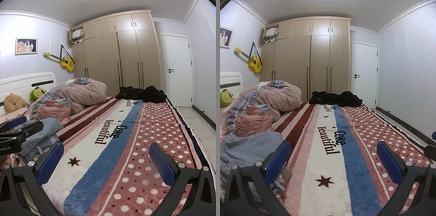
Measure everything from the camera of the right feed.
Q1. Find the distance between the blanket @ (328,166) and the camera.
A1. about 0.32m

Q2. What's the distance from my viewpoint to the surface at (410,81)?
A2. about 1.43m

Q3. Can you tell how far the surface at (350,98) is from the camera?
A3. about 1.13m

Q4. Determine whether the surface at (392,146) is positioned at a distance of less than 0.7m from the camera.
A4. yes

